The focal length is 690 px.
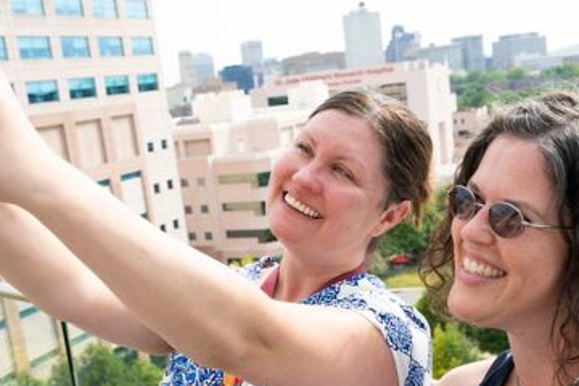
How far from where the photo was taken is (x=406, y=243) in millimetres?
2669

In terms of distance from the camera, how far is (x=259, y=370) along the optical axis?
0.72m

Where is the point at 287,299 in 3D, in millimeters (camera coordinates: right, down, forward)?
(-4, 177, 1135)

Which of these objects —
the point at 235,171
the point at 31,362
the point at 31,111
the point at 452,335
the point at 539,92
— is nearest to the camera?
the point at 539,92

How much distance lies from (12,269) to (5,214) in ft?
0.32

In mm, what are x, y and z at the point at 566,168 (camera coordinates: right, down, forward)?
(330, -29, 828)

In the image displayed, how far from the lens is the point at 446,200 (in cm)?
101

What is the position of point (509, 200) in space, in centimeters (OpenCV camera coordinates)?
(27, 1, 85)

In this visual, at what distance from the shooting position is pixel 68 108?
29.2 m

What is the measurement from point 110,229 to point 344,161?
505 mm

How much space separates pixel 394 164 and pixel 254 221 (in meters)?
32.2

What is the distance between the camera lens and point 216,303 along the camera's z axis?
0.67 m

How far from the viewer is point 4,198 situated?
0.65m

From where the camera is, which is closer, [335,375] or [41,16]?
[335,375]

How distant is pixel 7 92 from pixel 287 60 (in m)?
77.0

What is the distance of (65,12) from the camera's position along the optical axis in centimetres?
2984

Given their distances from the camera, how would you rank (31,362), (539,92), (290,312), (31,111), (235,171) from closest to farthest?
(290,312)
(539,92)
(31,362)
(31,111)
(235,171)

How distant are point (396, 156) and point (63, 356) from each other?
127 cm

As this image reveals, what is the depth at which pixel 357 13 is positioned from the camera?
1960 inches

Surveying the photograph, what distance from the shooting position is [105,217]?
0.65m

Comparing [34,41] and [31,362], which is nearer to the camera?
[31,362]

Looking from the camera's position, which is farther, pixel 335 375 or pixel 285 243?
pixel 285 243

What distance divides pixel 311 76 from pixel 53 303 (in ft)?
150
